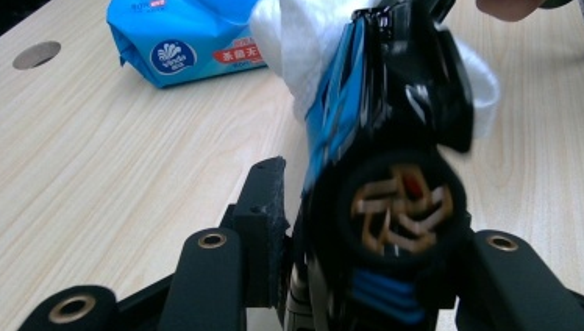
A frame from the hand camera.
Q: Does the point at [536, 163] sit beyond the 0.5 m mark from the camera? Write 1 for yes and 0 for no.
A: 0
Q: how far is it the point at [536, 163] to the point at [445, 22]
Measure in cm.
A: Roughly 16 cm
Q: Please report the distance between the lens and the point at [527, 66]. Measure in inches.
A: Roughly 10 in
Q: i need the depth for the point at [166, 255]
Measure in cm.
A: Roughly 20 cm
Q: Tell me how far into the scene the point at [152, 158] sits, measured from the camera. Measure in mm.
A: Roughly 253 mm
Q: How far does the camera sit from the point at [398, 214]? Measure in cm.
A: Roughly 7 cm
